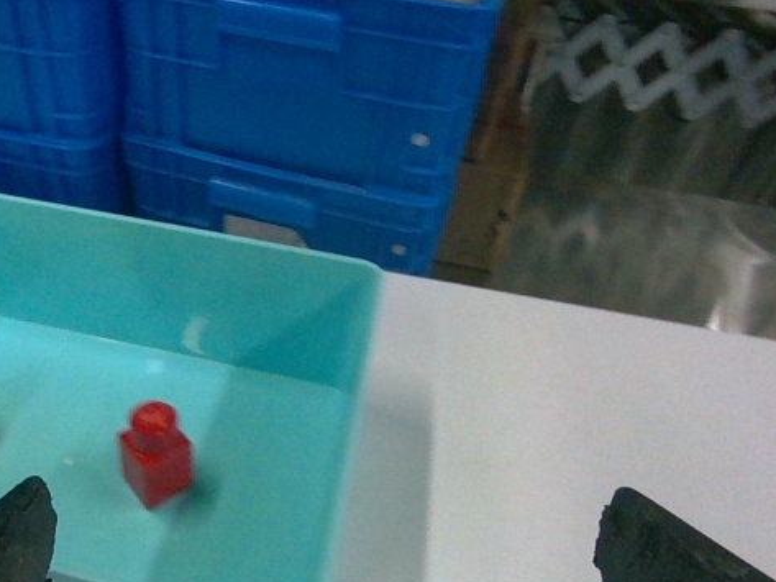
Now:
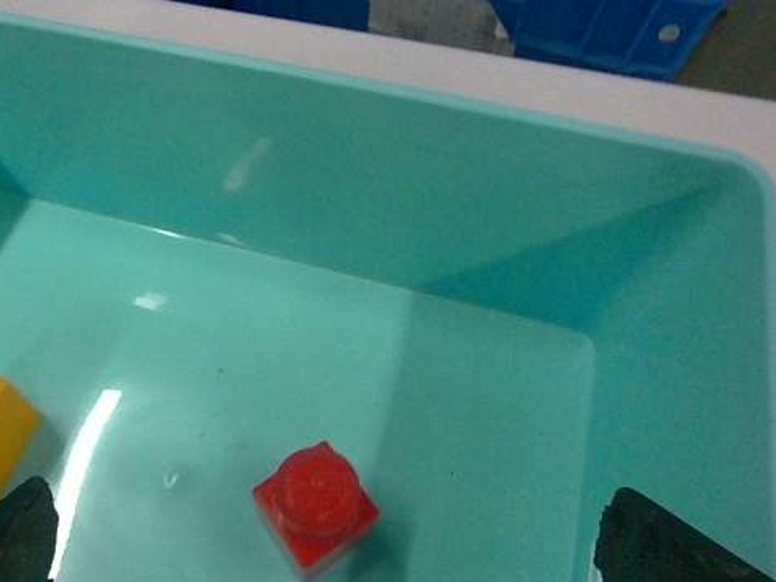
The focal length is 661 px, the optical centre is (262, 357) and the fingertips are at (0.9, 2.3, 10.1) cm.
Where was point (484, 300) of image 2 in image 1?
[275, 369]
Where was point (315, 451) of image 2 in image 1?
[154, 404]
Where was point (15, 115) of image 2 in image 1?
out of view
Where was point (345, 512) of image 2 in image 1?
[170, 434]
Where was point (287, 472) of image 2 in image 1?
[136, 412]
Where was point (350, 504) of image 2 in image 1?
[173, 430]
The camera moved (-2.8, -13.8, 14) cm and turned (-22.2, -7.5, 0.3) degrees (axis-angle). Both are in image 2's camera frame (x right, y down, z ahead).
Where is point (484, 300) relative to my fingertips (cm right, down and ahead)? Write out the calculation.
In image 1: (275, 369)
Lens distortion: small
Corrected for the turn = (275, 369) rotated by (22.2, 7.5, -0.3) degrees = (367, 99)
Disparity in y = 99 - 300 = -201 px
Pixels from centre = 99 - 357 = -258 px
Depth = (focal length * move down - pixels from centre * move ahead) / disparity = (661 * (-13.8) - (-258) * 14) / (-201) = (-9121.8 - (-3612)) / (-201) = -5509.8 / (-201) = 27.4 cm
Right of the camera = (x - centre x) * depth / focal length = (484 - 262) * 27.4 / 661 = 9.2 cm
Down from the camera = (y - centre y) * depth / focal length = (300 - 357) * 27.4 / 661 = -2.4 cm
From the fingertips = (right, down, depth) - fingertips = (9.2, -2.4, 27.4) - (0.9, 2.3, 10.1) = (8.3, -4.7, 17.3) cm
Would the fingertips close on that exact spot? no
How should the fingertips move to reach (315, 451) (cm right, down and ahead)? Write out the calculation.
In image 1: (154, 404)
Lens distortion: small
Corrected for the turn = (154, 404) rotated by (22.2, 7.5, -0.3) degrees = (239, 142)
Disparity in y = 142 - 451 = -309 px
Pixels from centre = 142 - 357 = -215 px
Depth = (focal length * move down - pixels from centre * move ahead) / disparity = (661 * (-13.8) - (-215) * 14) / (-309) = (-9121.8 - (-3010)) / (-309) = -6111.8 / (-309) = 19.8 cm
Right of the camera = (x - centre x) * depth / focal length = (315 - 262) * 19.8 / 661 = 1.6 cm
Down from the camera = (y - centre y) * depth / focal length = (451 - 357) * 19.8 / 661 = 2.8 cm
From the fingertips = (right, down, depth) - fingertips = (1.6, 2.8, 19.8) - (0.9, 2.3, 10.1) = (0.7, 0.5, 9.7) cm
Would the fingertips close on that exact spot? no
